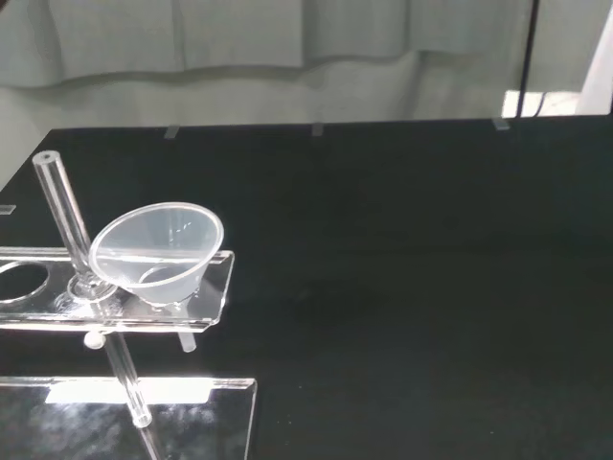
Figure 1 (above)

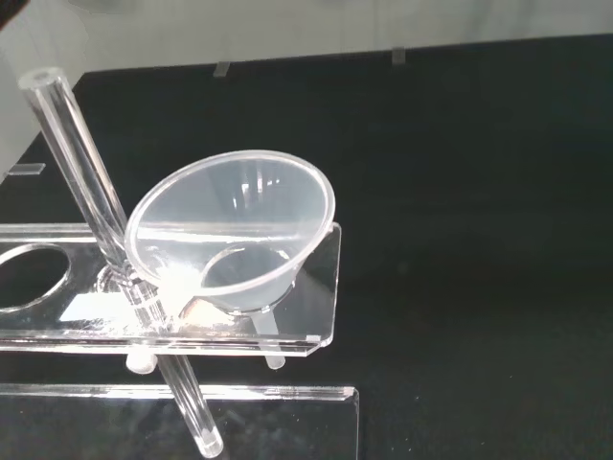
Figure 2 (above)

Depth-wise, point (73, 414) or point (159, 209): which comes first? point (159, 209)
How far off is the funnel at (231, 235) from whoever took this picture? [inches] 11.0
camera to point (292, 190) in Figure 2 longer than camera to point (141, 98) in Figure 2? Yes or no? no
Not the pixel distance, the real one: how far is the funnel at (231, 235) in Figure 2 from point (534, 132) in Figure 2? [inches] 18.0
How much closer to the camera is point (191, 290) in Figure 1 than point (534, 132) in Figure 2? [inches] 8.8
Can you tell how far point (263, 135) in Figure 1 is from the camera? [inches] 37.6
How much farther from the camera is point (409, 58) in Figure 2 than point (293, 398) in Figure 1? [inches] 8.8
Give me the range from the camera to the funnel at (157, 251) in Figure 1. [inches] 17.0
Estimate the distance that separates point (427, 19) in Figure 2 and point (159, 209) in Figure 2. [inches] 25.1
